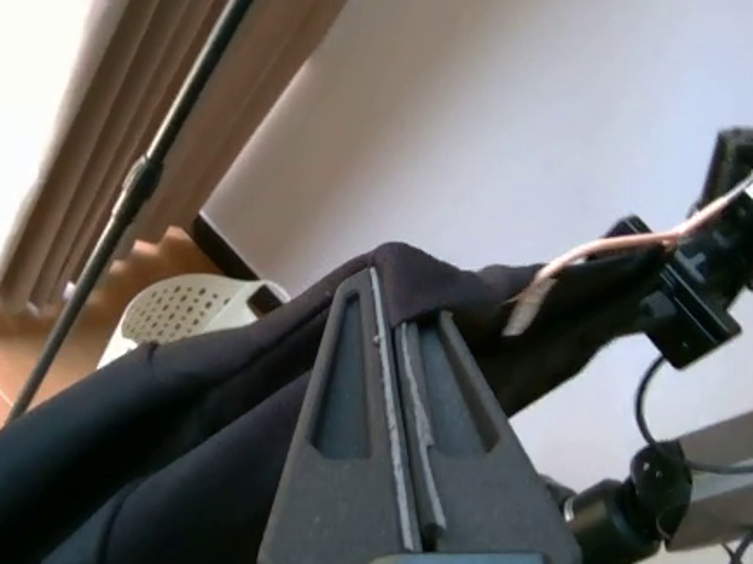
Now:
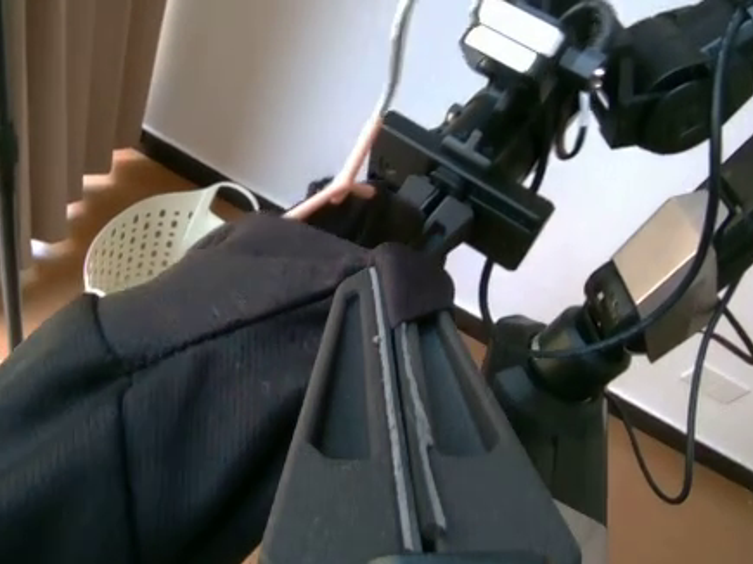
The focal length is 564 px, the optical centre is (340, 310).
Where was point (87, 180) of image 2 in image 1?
[137, 245]
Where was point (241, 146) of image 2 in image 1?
[287, 253]
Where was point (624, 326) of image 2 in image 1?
[666, 500]
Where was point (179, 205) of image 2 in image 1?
[220, 288]
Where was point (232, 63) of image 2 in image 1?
[303, 184]
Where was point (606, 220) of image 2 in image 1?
[604, 420]
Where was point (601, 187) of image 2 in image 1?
[606, 388]
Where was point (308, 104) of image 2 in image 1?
[359, 238]
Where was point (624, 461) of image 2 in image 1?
out of view
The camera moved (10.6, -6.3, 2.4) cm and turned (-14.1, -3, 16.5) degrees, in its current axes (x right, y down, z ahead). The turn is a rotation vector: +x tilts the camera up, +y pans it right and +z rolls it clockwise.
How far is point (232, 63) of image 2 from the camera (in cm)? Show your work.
Same point in image 1: (303, 184)
Lens distortion: small
Without the rotation = (303, 184) rotated by (14.1, 3, -16.5) degrees = (272, 43)
Parallax in x = 272 - 232 = 40 px
Pixels from centre = 272 - 340 = -68 px
Depth = (focal length × move right - pixels from centre × move ahead) / parallax = (564 × 10.6 - (-68) × 2.4) / 40 = (5978.4 - (-163.2)) / 40 = 6141.6 / 40 = 153.5 cm
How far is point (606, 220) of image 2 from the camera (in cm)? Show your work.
Same point in image 1: (604, 420)
Lens distortion: small
Without the rotation = (604, 420) rotated by (14.1, 3, -16.5) degrees = (641, 197)
Parallax in x = 641 - 606 = 35 px
Pixels from centre = 641 - 340 = 301 px
Depth = (focal length × move right - pixels from centre × move ahead) / parallax = (564 × 10.6 - 301 × 2.4) / 35 = (5978.4 - 722.4) / 35 = 5256 / 35 = 150.2 cm
